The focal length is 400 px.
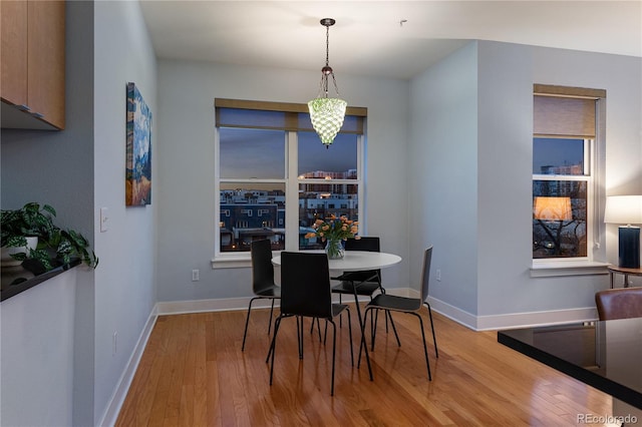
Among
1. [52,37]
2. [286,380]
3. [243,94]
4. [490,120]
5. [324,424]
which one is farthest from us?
[243,94]

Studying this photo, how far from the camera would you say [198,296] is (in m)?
4.25

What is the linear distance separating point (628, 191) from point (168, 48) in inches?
191

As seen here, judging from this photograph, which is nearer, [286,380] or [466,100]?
[286,380]

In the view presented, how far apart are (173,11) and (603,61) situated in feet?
13.7

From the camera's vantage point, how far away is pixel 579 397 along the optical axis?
2363 millimetres

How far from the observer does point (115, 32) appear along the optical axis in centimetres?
222

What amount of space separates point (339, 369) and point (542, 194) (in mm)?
2792

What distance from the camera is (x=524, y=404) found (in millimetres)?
2279

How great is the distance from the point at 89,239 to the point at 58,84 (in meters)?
0.66

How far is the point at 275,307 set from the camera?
175 inches

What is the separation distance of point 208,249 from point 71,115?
269cm

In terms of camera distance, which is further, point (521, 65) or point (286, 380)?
point (521, 65)

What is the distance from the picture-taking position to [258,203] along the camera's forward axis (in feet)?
15.0

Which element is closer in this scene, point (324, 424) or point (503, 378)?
point (324, 424)

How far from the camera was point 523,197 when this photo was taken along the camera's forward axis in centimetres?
377

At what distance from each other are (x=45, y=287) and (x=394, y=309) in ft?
6.46

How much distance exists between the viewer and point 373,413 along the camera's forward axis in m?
2.17

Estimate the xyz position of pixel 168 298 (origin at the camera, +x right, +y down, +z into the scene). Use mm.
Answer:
(-1607, 891, 4168)

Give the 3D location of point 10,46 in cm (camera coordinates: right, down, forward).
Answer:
(-97, -52, 124)

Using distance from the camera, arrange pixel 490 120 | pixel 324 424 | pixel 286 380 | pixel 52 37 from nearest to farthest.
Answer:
pixel 52 37, pixel 324 424, pixel 286 380, pixel 490 120

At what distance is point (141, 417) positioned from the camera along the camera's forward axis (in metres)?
2.14

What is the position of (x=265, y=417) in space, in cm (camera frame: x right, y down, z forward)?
(-30, 110, 213)
